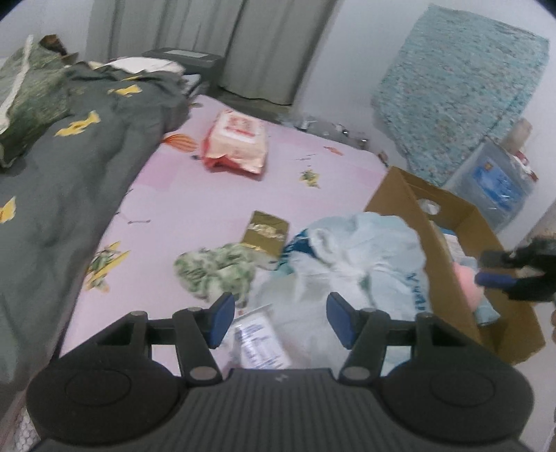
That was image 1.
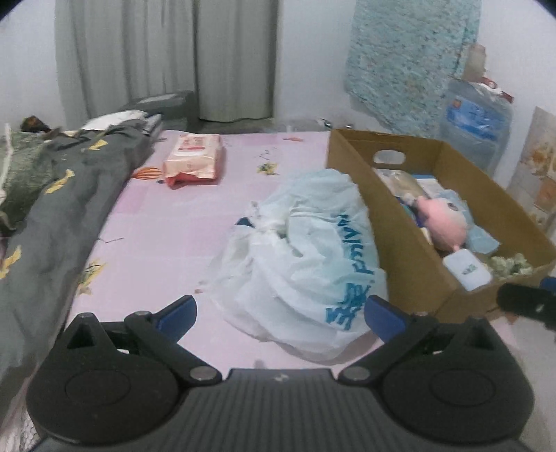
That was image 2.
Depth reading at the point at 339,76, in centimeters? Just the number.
181.8
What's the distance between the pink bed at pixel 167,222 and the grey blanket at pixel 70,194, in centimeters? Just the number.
19.6
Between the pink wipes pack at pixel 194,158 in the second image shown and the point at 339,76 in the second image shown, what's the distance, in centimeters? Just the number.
189.9
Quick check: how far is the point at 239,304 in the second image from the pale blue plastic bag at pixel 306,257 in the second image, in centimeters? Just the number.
7.9
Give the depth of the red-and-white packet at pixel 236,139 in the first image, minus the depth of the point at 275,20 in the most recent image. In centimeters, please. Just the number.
-123.5
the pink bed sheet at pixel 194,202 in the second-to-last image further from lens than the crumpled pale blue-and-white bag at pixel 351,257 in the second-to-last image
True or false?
True
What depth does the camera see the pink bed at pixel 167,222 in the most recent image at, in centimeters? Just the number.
39.2
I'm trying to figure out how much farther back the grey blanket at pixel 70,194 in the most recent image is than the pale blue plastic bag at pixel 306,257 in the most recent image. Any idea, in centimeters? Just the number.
11.6
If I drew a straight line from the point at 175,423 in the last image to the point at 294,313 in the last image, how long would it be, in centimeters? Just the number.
17.6
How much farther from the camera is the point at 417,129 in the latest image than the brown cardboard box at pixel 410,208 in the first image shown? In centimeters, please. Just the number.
80.7
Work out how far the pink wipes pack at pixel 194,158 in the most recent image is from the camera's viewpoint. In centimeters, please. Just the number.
47.5
